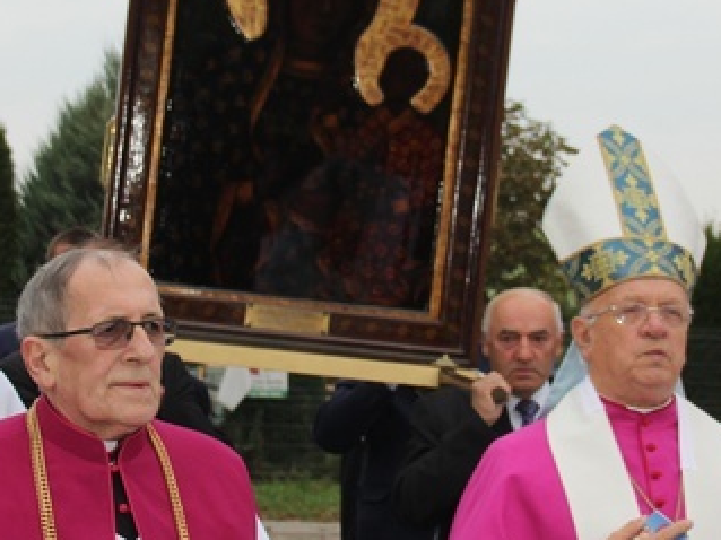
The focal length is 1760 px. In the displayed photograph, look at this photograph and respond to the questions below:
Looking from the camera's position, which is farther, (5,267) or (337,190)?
(5,267)

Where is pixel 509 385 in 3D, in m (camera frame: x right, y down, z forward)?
(0.49, 0.38, 5.76)

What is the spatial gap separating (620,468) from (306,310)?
2.77m

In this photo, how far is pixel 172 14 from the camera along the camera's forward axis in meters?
6.68

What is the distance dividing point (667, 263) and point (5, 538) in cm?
173

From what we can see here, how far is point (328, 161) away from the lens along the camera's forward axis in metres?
6.86

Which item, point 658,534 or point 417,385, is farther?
point 417,385

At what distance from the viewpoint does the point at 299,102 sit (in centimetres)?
683

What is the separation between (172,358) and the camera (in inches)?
248

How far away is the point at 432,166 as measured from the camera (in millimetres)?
6828

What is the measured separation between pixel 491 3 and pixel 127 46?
4.66 feet

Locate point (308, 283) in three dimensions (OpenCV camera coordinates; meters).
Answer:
(-0.20, 0.05, 6.80)

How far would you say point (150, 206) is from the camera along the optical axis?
6.69 metres

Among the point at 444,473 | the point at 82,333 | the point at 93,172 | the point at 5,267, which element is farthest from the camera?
the point at 93,172

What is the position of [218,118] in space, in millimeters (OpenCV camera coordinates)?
(-548, -583, 6763)

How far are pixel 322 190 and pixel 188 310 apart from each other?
705mm

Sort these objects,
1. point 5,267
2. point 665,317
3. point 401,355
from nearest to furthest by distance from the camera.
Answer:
point 665,317 → point 401,355 → point 5,267

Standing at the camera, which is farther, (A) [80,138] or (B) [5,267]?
(A) [80,138]

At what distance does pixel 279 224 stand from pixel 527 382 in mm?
1481

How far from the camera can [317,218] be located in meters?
6.85

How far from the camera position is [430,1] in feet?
22.5

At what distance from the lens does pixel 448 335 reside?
671 centimetres

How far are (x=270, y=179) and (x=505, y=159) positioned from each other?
12690mm
